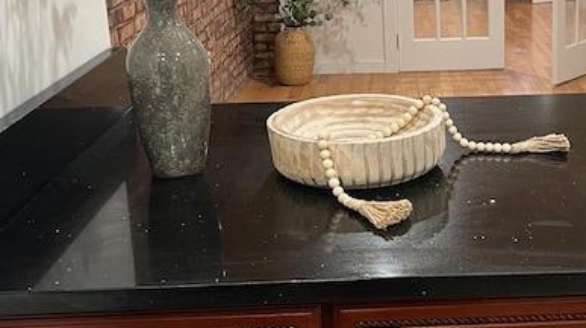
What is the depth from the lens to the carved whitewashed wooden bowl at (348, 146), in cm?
141.5
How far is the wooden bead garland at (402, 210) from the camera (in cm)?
144.9
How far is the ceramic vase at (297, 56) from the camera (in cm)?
607.8
